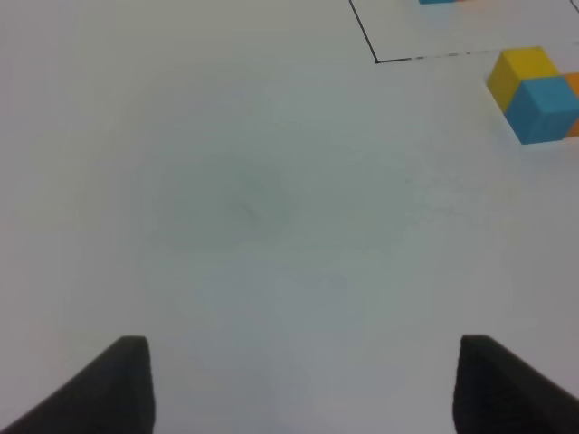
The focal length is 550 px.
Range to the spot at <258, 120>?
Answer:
Depth: 0.468 meters.
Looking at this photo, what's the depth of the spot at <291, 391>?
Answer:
Estimated at 0.341 meters.
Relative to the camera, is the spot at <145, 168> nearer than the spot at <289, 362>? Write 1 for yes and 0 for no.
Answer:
0
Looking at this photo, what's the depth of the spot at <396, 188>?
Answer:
0.429 meters from the camera.
